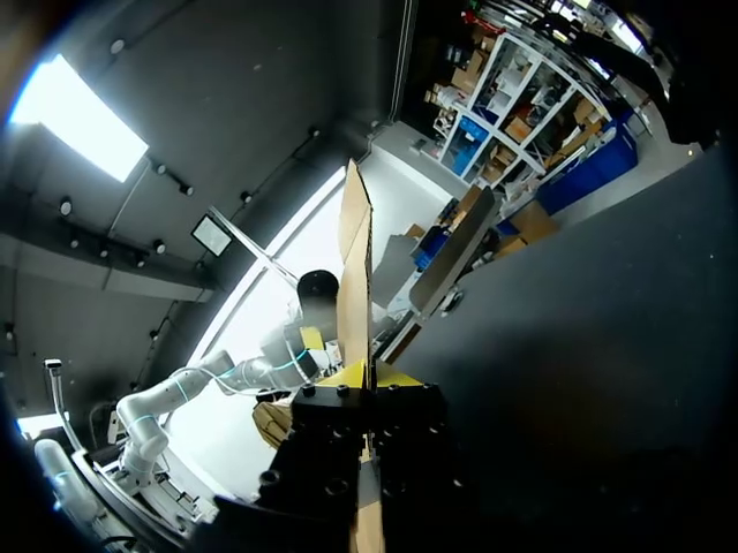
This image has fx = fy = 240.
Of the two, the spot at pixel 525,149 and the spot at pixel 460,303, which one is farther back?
spot at pixel 525,149
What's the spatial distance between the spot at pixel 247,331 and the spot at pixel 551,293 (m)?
3.78
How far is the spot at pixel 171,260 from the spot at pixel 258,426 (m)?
2.45
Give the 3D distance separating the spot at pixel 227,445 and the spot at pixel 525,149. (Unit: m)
5.94
